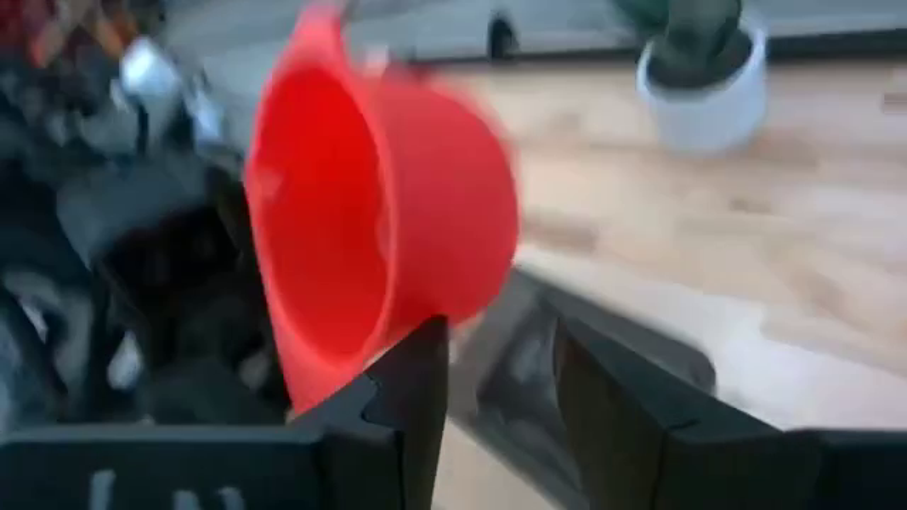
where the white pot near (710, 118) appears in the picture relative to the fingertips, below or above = Above.
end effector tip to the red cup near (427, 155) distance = 46 millimeters.
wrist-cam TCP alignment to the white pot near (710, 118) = Right by 199 millimeters; up by 32 millimeters.
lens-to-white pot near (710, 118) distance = 381 millimeters.
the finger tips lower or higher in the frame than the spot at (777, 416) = Higher.
